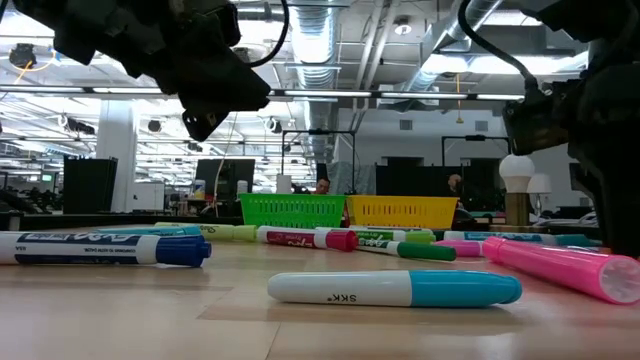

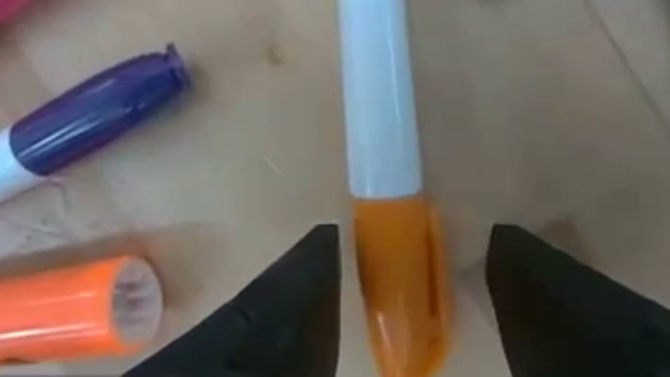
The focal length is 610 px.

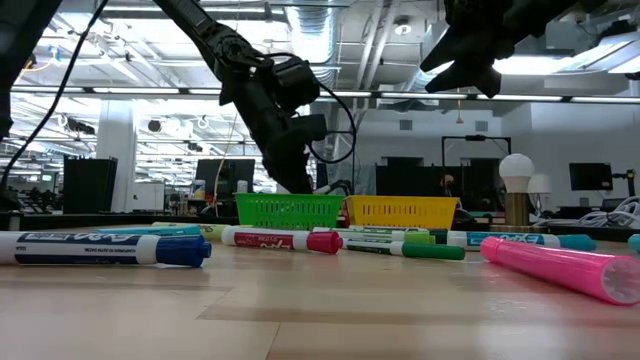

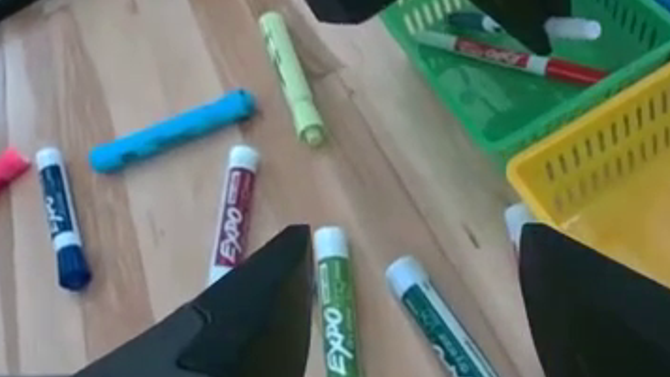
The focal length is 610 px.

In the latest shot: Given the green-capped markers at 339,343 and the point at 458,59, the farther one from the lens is the point at 458,59.
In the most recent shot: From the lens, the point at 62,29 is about 21.7 in away.
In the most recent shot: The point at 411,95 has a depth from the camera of 14.9 in.
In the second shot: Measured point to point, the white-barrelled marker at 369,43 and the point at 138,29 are 1.6 in apart.
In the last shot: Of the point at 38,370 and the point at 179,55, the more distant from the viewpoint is the point at 179,55.
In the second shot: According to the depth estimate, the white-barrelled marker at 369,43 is 3.5 in from the camera.
